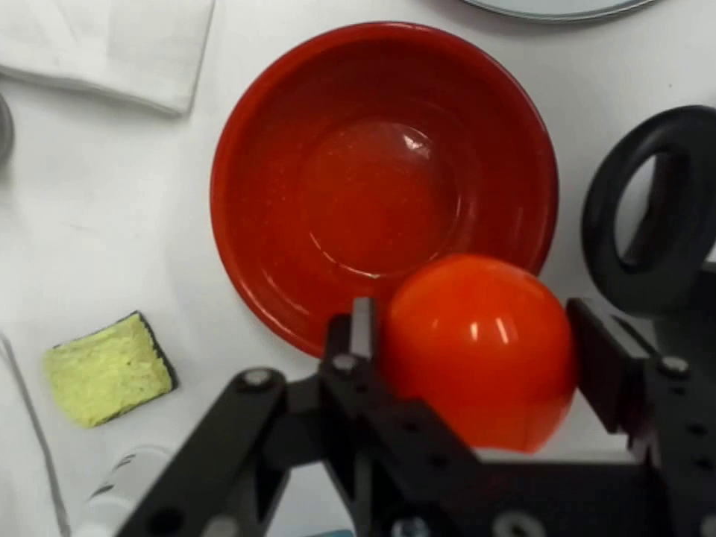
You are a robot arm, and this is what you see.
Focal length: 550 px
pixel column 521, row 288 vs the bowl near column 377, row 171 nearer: Pixel column 521, row 288.
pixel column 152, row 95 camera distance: 284 mm.
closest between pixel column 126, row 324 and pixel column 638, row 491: Pixel column 638, row 491.
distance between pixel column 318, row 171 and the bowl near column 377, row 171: 33 mm.
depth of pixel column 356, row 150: 304 mm.
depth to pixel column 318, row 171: 307 mm.
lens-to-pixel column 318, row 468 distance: 346 mm.
